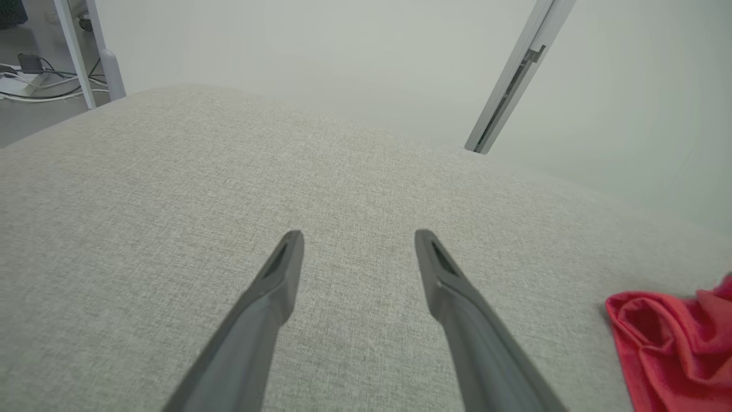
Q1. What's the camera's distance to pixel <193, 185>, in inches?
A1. About 8.4 in from the camera.

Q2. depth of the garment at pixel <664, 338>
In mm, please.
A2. Approximately 164 mm.

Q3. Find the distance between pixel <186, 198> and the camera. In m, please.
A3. Roughly 0.202 m from the viewpoint.

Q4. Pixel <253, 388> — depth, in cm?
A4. Looks like 6.3 cm.

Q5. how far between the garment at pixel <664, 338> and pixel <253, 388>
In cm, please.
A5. About 23.8 cm apart.

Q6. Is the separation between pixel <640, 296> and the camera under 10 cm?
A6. no

